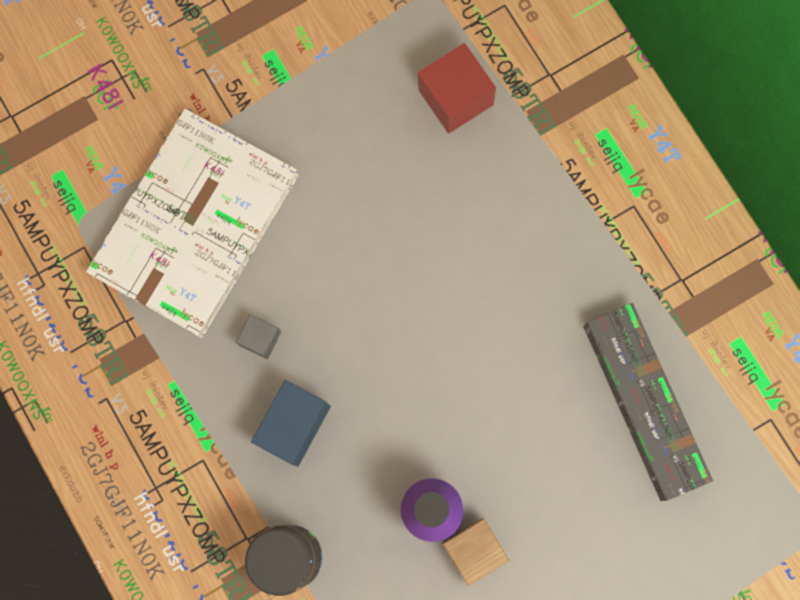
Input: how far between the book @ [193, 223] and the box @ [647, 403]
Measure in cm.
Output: 48
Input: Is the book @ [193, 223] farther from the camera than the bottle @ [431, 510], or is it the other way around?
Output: book
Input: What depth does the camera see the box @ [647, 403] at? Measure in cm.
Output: 121
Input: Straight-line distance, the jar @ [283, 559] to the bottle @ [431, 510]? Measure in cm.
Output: 14
